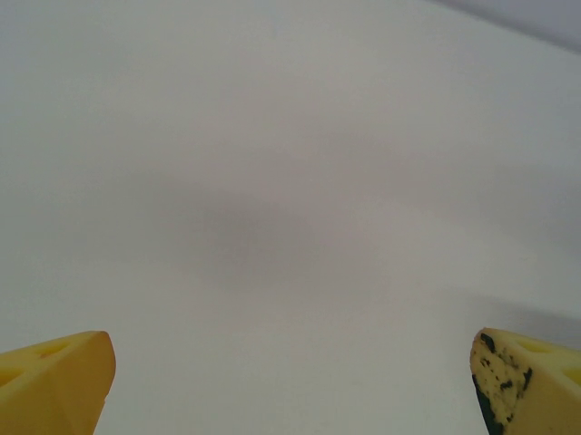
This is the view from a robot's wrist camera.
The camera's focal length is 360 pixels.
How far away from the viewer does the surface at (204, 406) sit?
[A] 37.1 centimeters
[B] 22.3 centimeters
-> [B]
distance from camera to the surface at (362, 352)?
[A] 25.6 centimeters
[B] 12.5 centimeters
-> [A]
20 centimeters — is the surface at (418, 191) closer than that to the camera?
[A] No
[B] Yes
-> [A]
